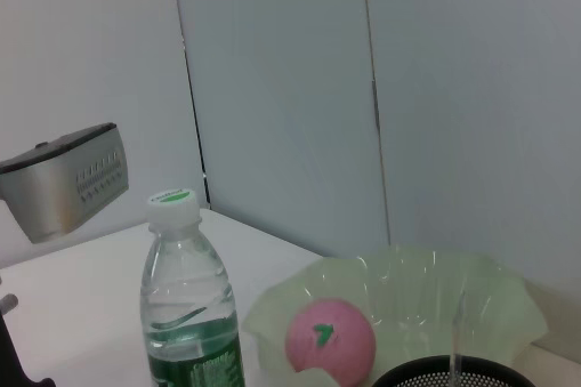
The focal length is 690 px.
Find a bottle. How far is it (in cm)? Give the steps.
Location: (186, 295)
Opposite edges: (140, 295), (229, 286)
Size in the image = sqrt((229 - 140)^2 + (295 - 286)^2) = 89 px
Real size: about 5.5 cm
Depth = focal length * real size / size in the image = 690 * 5.5 / 89 = 42.6 cm
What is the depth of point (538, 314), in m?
0.511
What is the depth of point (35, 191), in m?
0.354
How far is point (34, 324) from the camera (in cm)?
67.8
